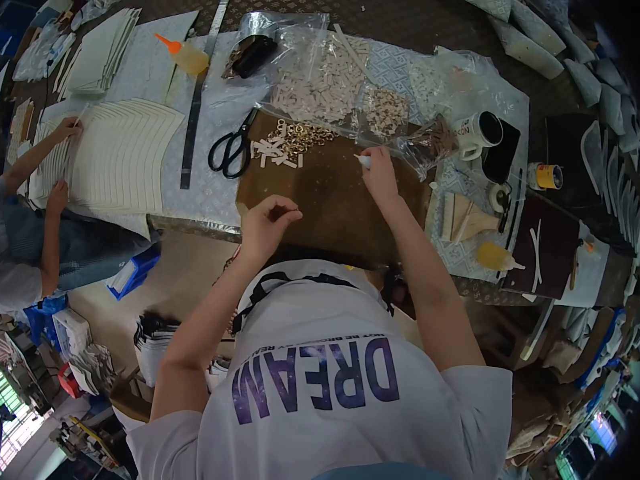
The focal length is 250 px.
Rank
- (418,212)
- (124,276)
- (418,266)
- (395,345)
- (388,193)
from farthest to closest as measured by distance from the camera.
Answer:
(124,276) → (418,212) → (388,193) → (418,266) → (395,345)

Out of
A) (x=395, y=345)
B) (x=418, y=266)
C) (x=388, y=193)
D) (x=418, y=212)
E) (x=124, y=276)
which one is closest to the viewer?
(x=395, y=345)

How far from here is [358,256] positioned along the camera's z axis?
1.945 ft

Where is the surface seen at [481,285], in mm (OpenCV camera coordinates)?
(489, 129, 617)

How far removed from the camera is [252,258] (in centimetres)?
36.9

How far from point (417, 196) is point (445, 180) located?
0.096 m

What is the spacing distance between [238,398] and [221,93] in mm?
578

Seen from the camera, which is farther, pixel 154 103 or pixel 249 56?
pixel 154 103

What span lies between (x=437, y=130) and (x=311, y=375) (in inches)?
21.07

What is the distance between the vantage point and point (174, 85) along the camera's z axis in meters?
0.479

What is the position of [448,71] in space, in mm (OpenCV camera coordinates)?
(351, -439, 470)

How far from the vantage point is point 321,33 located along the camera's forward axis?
0.450 meters

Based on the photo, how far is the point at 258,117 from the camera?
509 millimetres

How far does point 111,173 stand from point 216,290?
54.5 centimetres

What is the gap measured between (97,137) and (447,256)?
108.3cm

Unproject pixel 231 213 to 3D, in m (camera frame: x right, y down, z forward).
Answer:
(-0.208, -0.064, 0.557)

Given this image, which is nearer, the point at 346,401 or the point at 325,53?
the point at 346,401

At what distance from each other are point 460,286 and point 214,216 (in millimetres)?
685

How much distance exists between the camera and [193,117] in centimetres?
50.4

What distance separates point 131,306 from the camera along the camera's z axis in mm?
1456

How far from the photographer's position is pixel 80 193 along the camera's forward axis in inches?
20.03

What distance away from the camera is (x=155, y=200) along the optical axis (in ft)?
1.765

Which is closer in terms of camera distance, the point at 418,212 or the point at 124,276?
the point at 418,212
